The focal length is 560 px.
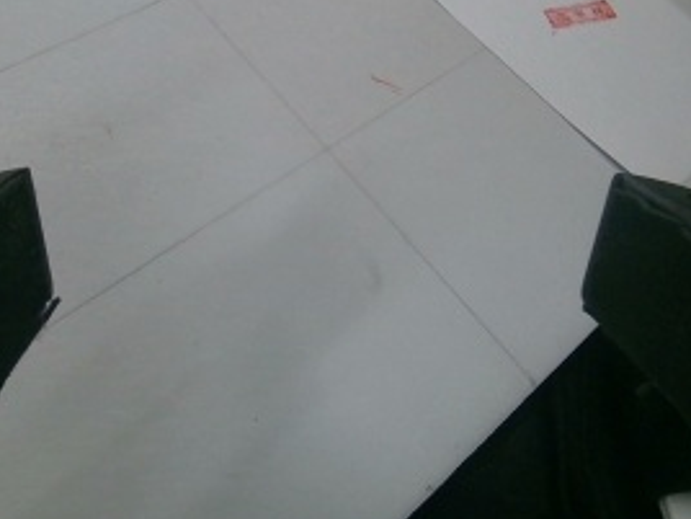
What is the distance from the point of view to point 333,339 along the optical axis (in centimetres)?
18.0

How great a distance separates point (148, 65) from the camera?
0.202 metres

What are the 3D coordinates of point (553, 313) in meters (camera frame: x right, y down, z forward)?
(0.071, 0.019, 0.204)

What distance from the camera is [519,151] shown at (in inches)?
9.01

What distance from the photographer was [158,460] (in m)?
0.153

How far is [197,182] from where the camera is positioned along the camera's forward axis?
189mm

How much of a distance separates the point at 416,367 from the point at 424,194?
0.064 meters

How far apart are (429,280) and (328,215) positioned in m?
0.041

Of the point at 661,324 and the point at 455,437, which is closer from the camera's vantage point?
the point at 661,324

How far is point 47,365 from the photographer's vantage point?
0.507 ft

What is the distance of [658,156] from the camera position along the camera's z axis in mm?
244

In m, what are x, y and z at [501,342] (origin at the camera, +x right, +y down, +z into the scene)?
(0.051, 0.027, 0.195)

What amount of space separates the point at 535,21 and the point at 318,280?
0.164m

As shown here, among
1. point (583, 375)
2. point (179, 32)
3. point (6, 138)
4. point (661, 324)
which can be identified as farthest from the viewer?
point (583, 375)

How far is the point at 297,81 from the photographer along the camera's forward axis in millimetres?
216

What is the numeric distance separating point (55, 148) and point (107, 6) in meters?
0.068

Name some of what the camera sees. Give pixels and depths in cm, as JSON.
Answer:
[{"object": "white sheet", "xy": [622, 55], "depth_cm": 26.4}]

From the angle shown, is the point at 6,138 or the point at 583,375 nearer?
the point at 6,138
